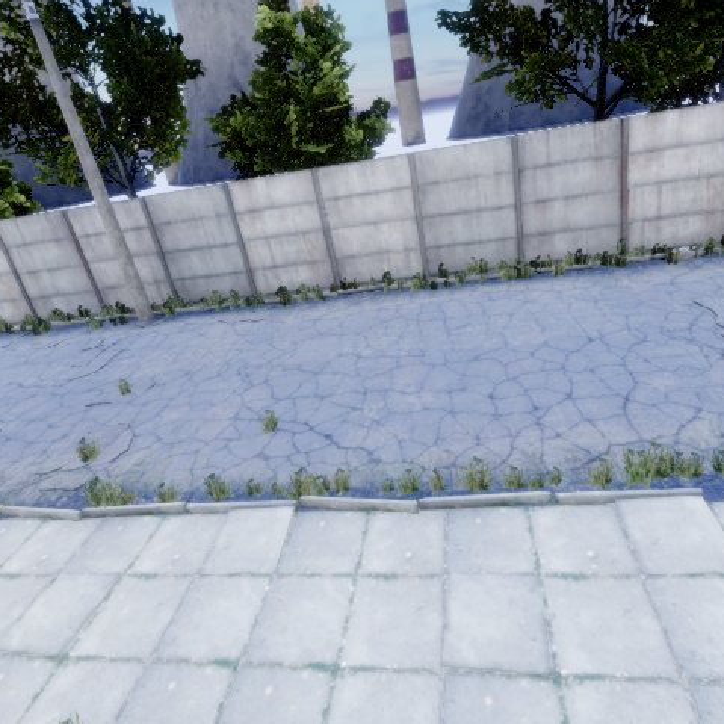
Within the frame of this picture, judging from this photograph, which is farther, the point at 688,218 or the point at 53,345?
the point at 53,345

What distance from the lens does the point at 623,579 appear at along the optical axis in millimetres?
4994

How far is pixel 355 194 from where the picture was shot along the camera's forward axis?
46.6 feet

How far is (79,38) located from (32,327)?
9.96 metres

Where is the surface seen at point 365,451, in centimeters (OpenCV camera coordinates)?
(6, 136, 771)

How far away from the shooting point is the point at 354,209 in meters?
14.4

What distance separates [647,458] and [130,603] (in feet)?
21.1

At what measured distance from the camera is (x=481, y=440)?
7387 millimetres

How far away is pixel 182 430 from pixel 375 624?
5.67 meters

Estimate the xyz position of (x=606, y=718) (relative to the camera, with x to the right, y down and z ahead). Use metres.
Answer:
(1.97, 2.83, 4.02)

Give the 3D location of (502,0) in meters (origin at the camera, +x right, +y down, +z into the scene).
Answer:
(4.29, -11.03, 13.71)

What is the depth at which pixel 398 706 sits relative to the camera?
443 cm

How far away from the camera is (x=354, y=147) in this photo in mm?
15913

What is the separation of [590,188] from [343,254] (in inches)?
295

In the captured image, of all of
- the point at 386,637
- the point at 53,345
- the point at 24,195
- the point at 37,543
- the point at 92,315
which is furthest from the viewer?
the point at 24,195

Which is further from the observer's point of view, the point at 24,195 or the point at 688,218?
the point at 24,195

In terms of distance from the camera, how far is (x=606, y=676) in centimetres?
427

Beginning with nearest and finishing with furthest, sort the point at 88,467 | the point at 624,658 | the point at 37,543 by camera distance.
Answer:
the point at 624,658 → the point at 37,543 → the point at 88,467

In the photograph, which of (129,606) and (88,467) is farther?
(88,467)

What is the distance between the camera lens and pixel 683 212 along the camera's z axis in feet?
42.2

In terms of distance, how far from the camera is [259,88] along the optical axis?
49.4 feet

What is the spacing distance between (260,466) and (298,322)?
618 cm

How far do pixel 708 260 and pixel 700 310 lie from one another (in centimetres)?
345
